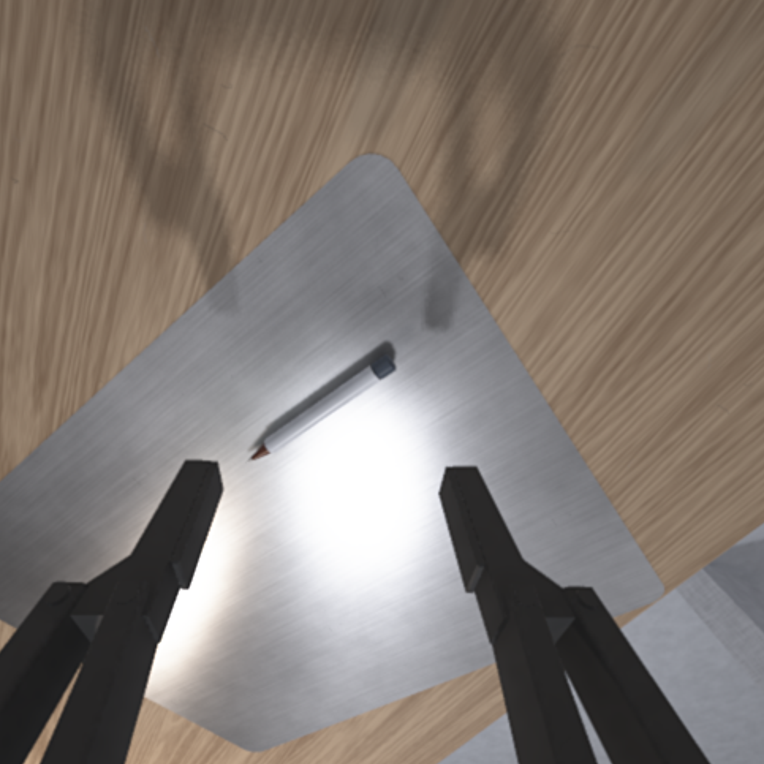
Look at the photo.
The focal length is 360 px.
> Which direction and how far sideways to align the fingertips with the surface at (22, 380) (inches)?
Estimate: 5.7 inches to the left.
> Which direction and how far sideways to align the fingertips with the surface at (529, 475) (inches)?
Estimate: 3.9 inches to the right.
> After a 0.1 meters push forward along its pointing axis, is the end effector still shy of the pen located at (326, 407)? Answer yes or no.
no
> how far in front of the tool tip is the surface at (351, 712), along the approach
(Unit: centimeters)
1.3 centimeters along the approach axis.
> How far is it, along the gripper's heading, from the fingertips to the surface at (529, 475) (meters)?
About 0.042 meters.
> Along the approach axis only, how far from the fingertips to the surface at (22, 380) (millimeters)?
57 millimeters more.
